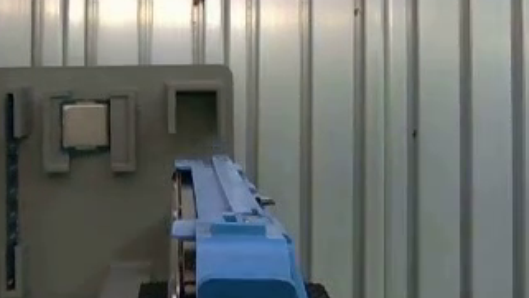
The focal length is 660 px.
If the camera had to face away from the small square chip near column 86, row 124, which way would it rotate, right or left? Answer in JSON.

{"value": "right"}

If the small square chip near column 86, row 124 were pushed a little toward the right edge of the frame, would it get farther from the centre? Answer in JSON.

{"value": "no"}

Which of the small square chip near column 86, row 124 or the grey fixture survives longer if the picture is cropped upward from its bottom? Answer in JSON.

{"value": "the small square chip"}

